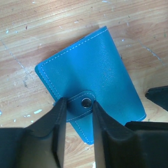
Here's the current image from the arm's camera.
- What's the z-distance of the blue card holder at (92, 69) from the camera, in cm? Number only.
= 14.0
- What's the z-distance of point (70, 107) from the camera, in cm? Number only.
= 14.2
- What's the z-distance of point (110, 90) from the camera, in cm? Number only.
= 14.6
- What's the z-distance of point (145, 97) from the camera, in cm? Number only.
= 17.6
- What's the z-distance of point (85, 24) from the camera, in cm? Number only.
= 14.5
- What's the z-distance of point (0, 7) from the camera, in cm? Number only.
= 13.0
